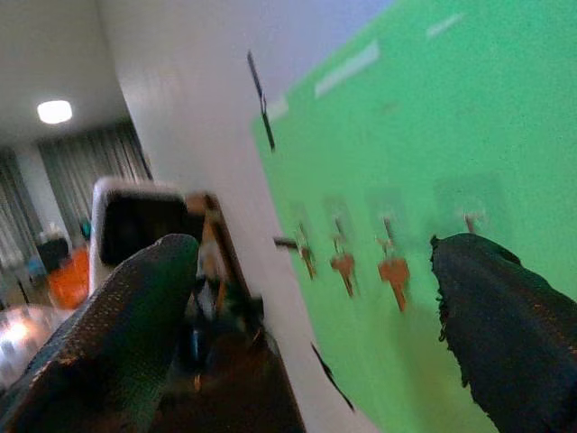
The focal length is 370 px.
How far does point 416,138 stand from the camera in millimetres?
267

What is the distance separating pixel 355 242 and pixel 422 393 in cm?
16.4

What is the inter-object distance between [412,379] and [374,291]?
95 millimetres

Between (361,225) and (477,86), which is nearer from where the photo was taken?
(477,86)

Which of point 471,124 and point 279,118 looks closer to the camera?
point 471,124

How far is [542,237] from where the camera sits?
0.672 feet

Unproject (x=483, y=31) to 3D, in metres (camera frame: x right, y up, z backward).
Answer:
(0.109, 0.102, -0.201)

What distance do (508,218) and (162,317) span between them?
0.218m

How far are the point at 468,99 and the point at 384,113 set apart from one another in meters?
0.077

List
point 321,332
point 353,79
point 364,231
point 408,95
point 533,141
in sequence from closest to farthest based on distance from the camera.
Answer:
1. point 533,141
2. point 408,95
3. point 353,79
4. point 364,231
5. point 321,332

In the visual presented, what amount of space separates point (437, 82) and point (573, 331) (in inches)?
8.34

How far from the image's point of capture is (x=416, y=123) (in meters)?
0.262

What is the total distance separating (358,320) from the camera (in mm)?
436

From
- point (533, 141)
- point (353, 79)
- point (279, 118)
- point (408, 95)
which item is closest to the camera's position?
point (533, 141)

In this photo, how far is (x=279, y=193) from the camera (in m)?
0.553

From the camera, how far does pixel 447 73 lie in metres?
0.228

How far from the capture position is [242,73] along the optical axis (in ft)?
1.786

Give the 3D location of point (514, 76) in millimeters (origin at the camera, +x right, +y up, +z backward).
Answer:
(121, 74, -193)

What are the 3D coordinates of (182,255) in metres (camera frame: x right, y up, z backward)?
(-0.026, -0.010, -0.088)

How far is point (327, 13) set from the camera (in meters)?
0.319

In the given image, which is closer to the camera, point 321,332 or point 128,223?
point 128,223

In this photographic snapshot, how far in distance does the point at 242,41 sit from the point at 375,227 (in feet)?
1.109

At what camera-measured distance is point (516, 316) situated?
67 millimetres
